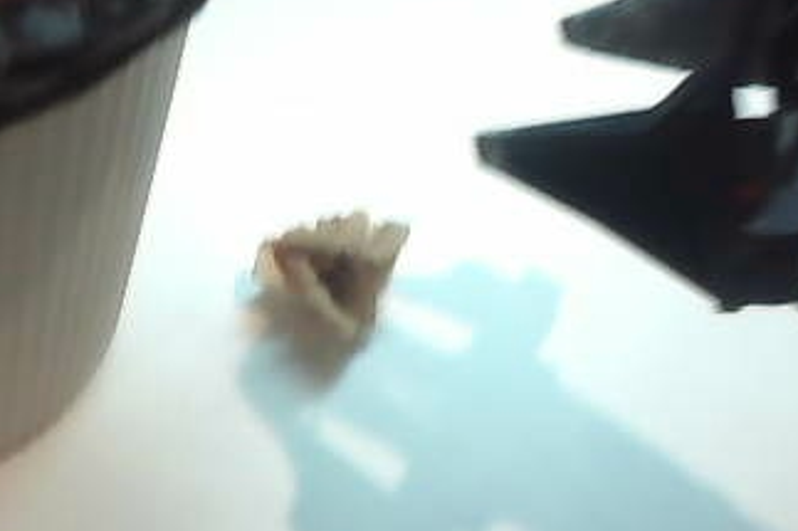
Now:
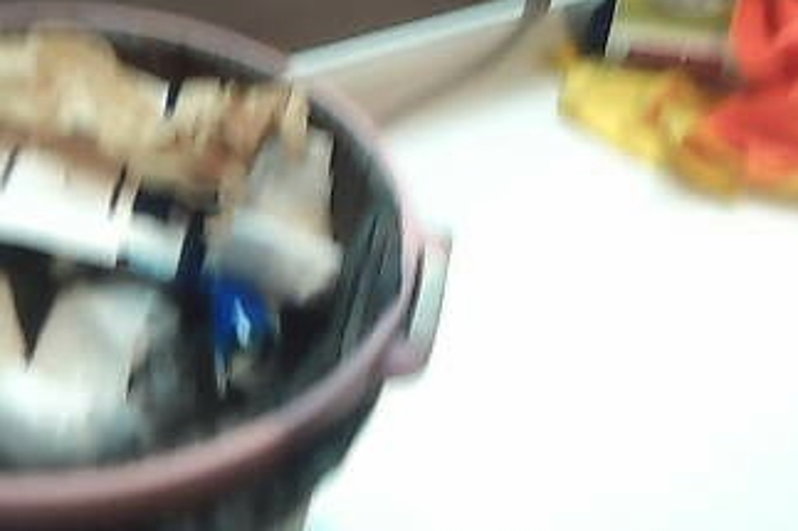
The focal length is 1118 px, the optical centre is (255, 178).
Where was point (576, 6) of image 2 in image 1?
out of view
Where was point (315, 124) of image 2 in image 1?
out of view
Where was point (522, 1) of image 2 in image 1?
out of view
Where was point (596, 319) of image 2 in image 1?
[478, 13]
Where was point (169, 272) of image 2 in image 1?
out of view
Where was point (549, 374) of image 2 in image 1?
[427, 64]
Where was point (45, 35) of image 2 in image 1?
out of view
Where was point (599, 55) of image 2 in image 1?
out of view
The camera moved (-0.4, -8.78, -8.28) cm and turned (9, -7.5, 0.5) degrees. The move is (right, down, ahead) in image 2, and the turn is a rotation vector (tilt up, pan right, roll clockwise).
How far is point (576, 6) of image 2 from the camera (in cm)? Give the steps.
Same point in image 1: out of view, so can't triangulate
Estimated depth ~ 104.9 cm
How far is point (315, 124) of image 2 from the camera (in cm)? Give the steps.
Same point in image 1: out of view, so can't triangulate
Estimated depth ~ 43.5 cm
